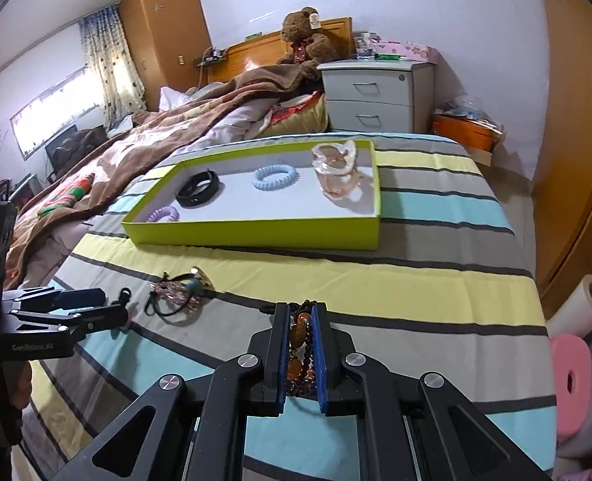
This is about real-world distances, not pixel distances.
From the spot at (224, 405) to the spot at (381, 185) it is 10.0 in.
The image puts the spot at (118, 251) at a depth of 10.3 in.
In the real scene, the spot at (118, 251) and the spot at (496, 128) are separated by 53.3 in, point to point.
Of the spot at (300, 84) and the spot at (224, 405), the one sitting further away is the spot at (300, 84).
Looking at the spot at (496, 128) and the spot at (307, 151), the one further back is the spot at (496, 128).
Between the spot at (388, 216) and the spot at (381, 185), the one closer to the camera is the spot at (388, 216).
